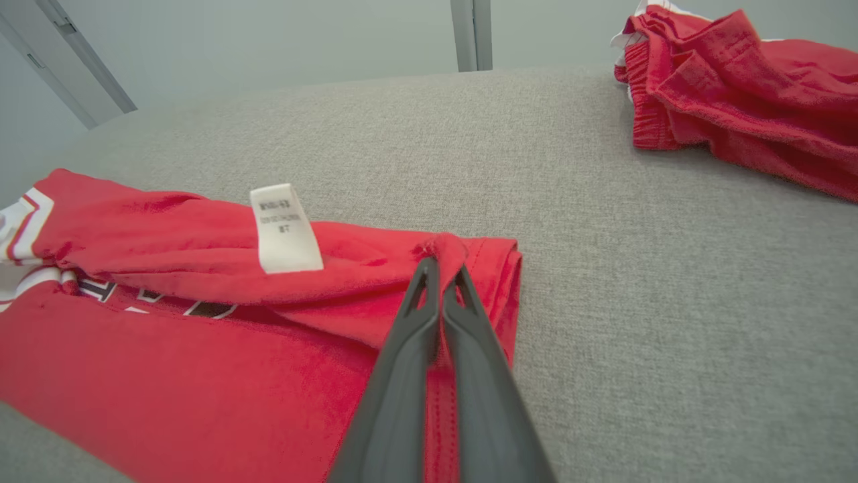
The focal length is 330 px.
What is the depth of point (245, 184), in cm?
24.4
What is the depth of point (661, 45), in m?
0.171
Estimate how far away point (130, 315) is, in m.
0.170
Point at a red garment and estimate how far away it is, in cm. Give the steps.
Pixel: (746, 94)
Opposite edges: (727, 160), (758, 36)
Span in the image = sqrt((758 - 727)**2 + (160 - 36)**2) = 128 px
Physical span ~ 5.9 cm
Depth = focal length * physical span / span in the image = 330 * 5.9 / 128 = 15.2 cm
